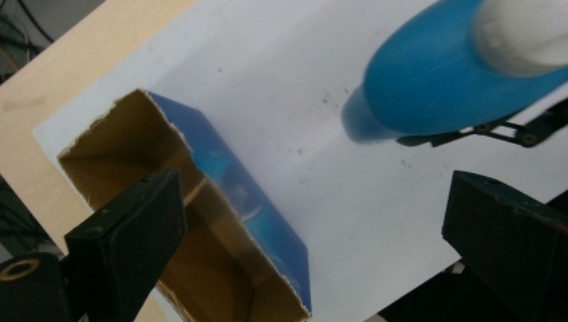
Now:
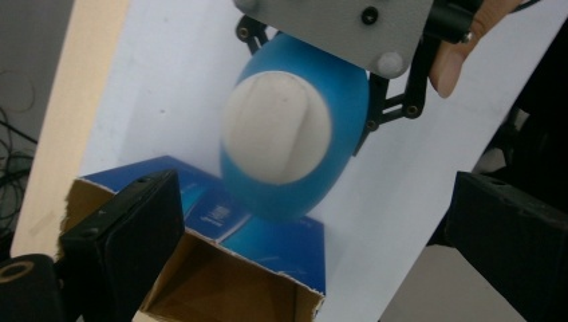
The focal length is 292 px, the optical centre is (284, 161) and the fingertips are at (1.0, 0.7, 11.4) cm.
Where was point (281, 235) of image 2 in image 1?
[283, 241]
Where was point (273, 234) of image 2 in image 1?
[278, 237]
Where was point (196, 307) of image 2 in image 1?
[175, 273]
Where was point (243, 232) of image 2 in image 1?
[257, 222]
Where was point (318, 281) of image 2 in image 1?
[306, 299]
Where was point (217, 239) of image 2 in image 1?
[242, 217]
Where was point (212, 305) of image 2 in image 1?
[189, 276]
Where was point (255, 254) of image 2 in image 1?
[267, 248]
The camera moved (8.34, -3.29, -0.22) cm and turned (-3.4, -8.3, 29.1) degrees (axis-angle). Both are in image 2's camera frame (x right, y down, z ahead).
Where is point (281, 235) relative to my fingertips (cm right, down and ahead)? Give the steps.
In image 1: (283, 241)
Lens distortion: small
Without the rotation = (283, 241) rotated by (3.4, 8.3, -29.1) degrees = (359, 205)
Disparity in x = 359 - 281 = 78 px
Pixels from centre = 359 - 284 = 75 px
Depth = (focal length · move right - pixels from centre · move ahead) / disparity = (292 · 8.34 - 75 · (-0.22)) / 78 = (2435.28 - (-16.5)) / 78 = 2451.78 / 78 = 31.4 cm
Right of the camera = (x - centre x) · depth / focal length = (281 - 284) · 31.4 / 292 = -0.3 cm
Down from the camera = (y - centre y) · depth / focal length = (235 - 161) · 31.4 / 292 = 8.0 cm
Offset = (right, down, depth) - fingertips = (-0.3, 8.0, 31.4) - (1.0, 0.7, 11.4) = (-1.3, 7.3, 20.0) cm
If I closed now, would that point be between the fingertips? no
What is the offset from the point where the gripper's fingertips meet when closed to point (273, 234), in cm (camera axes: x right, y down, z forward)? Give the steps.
In image 1: (278, 237)
Lens distortion: small
Without the rotation = (278, 237) rotated by (3.4, 8.3, -29.1) degrees = (352, 203)
Disparity in x = 352 - 273 = 79 px
Pixels from centre = 352 - 284 = 68 px
Depth = (focal length · move right - pixels from centre · move ahead) / disparity = (292 · 8.34 - 68 · (-0.22)) / 79 = (2435.28 - (-14.96)) / 79 = 2450.24 / 79 = 31.0 cm
Right of the camera = (x - centre x) · depth / focal length = (273 - 284) · 31.0 / 292 = -1.2 cm
Down from the camera = (y - centre y) · depth / focal length = (234 - 161) · 31.0 / 292 = 7.8 cm
Offset = (right, down, depth) - fingertips = (-1.2, 7.8, 31.0) - (1.0, 0.7, 11.4) = (-2.2, 7.1, 19.6) cm
If I closed now, would that point be between the fingertips? no
